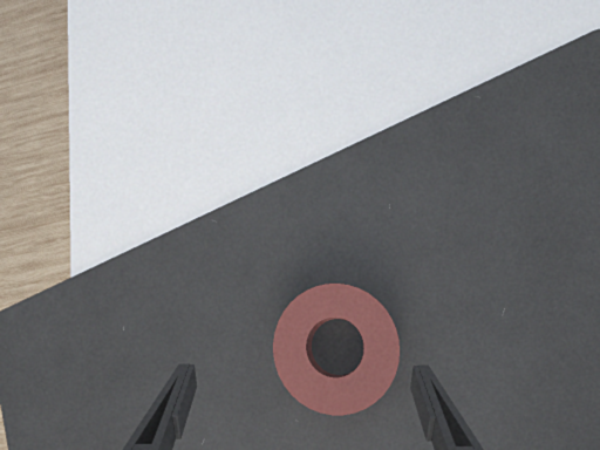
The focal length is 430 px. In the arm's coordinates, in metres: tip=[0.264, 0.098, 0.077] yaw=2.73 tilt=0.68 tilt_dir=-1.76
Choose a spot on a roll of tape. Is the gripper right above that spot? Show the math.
Roll of tape: pixel (307, 369)
Spot straight below the gripper: (345, 356)
Offset right in the picture ≈ -0.019 m
Offset up in the picture ≈ -0.006 m
Picture right, in the arm's axes = (cos(yaw), sin(yaw)) = (cos(2.73), sin(2.73)) = (-0.916, 0.400)
Picture up, in the arm's axes = (-sin(yaw), cos(yaw)) = (-0.400, -0.916)
Move = offset right * picture right + offset up * picture up = -0.019 * (-0.916, 0.400) + (-0.006) * (-0.400, -0.916) = (0.020, -0.002) m
Target = tip + move = (0.264, 0.098) + (0.020, -0.002) = (0.284, 0.096) m
Distance to move = sqrt(0.020^2 + (-0.002)^2) = 0.02010 m
Lined up (within 0.02 m)? 0.02010 >= 0.02, so no
